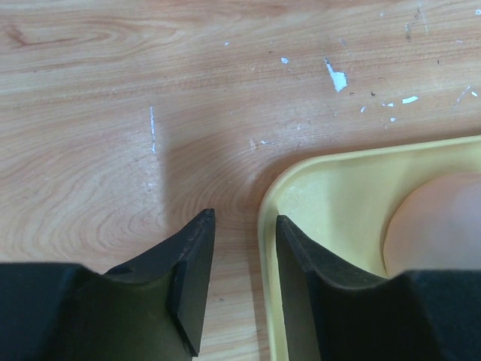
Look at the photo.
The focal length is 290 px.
(1) Would the gripper have to move left or right to meet the yellow rectangular tray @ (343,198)?
Solution: right
(2) how far do I still have to push forward to be even with the yellow rectangular tray
Measure in cm.
Solution: about 1.3 cm
